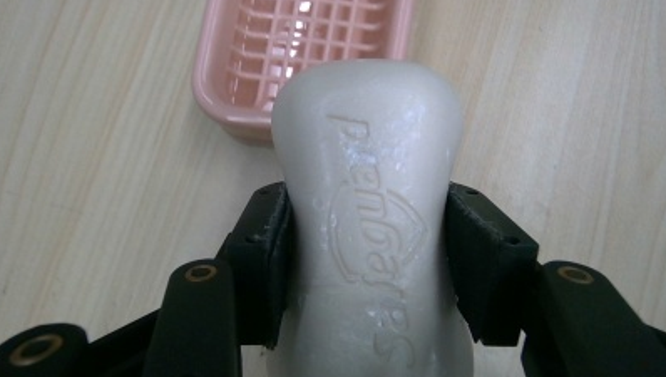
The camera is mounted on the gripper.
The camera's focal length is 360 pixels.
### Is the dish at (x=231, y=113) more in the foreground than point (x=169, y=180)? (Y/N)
Y

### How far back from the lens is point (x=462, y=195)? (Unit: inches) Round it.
3in

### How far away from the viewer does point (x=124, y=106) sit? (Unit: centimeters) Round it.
18cm

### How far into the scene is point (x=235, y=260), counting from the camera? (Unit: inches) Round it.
3in

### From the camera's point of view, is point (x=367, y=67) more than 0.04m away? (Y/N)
Y

